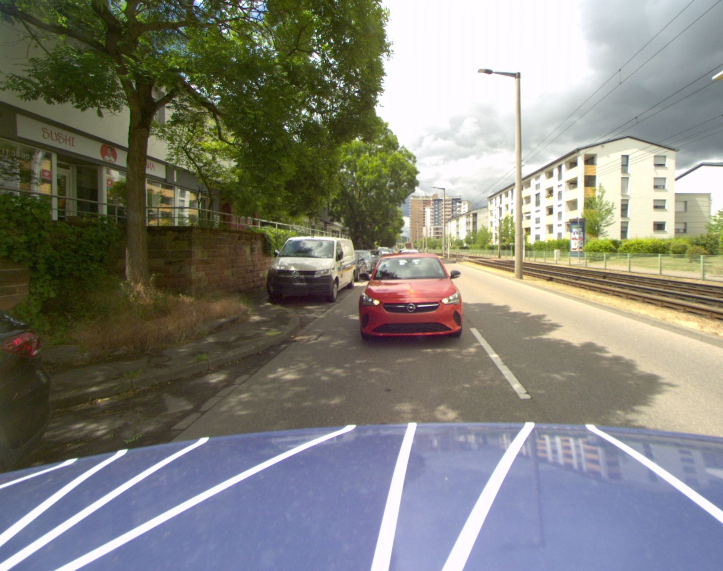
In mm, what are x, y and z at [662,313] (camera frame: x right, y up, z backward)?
(6962, -669, -7179)

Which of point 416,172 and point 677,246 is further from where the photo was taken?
point 416,172

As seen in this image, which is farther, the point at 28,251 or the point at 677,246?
the point at 677,246

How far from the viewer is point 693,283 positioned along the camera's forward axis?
12.0 metres

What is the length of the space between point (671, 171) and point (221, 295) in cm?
5117

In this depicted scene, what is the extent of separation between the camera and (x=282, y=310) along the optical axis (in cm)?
1001

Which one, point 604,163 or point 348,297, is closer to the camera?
point 348,297

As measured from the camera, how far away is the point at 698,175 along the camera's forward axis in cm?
3887

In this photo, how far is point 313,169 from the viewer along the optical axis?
636 centimetres

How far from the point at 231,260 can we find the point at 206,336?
440 centimetres

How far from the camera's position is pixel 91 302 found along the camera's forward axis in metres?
6.25

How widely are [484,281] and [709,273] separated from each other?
484 inches

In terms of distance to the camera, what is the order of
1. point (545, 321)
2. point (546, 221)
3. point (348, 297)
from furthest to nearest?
point (546, 221) > point (348, 297) > point (545, 321)

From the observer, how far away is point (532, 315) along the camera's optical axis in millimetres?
7309

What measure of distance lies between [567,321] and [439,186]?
1641 inches

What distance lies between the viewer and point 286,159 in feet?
17.1

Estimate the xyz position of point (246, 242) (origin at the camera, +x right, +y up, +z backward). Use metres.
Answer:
(-3.31, 1.32, -10.91)

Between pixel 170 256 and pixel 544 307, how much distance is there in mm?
8758

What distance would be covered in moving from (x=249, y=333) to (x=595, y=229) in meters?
38.9

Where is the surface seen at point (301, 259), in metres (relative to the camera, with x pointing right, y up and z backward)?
(-1.68, 0.79, -10.49)

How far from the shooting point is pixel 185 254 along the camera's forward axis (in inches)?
329

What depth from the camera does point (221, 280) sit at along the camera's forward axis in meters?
9.71

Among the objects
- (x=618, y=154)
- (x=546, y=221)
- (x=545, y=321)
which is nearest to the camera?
(x=545, y=321)
